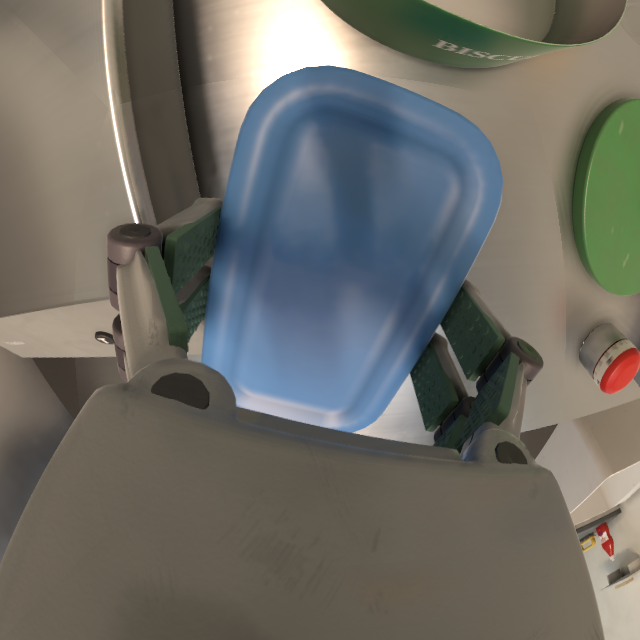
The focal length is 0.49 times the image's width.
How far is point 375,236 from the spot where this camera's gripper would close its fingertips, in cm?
3.2

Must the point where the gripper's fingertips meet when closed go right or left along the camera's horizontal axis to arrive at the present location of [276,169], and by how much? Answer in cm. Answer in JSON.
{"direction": "left", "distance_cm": 1.8}

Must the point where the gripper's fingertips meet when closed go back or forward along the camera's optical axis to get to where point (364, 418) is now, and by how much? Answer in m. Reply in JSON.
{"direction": "forward", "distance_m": 0.031}

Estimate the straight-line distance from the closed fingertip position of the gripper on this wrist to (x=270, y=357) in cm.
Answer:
4.1

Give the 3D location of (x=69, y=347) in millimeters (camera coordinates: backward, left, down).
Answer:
(-223, 230, 25)

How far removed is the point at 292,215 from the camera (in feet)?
0.35

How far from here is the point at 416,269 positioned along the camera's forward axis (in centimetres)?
11.7

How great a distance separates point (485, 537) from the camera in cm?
3.0

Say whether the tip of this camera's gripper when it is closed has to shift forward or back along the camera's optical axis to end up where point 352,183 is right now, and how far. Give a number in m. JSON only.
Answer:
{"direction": "back", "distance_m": 0.028}

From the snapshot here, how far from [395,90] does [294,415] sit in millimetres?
154

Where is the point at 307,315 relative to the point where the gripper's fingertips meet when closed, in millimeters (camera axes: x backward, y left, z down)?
(-2, 9, 8)

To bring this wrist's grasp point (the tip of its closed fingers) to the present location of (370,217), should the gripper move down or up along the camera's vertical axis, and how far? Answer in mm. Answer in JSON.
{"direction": "up", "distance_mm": 27}

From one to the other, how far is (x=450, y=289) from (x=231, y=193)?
9.0 centimetres

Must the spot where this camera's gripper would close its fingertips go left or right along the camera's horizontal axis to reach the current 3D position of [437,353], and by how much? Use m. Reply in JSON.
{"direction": "right", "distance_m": 0.047}

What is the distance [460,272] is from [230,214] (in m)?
0.09

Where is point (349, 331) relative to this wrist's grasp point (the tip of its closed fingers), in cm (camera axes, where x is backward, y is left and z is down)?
(-0.6, -0.9, 1.4)

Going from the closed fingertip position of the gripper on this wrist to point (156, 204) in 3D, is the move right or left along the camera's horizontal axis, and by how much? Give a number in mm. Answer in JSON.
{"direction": "left", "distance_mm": 87}

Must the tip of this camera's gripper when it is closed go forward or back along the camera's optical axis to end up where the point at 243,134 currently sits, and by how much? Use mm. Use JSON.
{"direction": "back", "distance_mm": 40}

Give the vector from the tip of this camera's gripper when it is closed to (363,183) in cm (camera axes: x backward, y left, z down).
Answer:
(2.8, -1.1, -3.8)

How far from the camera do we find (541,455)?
102.7 centimetres
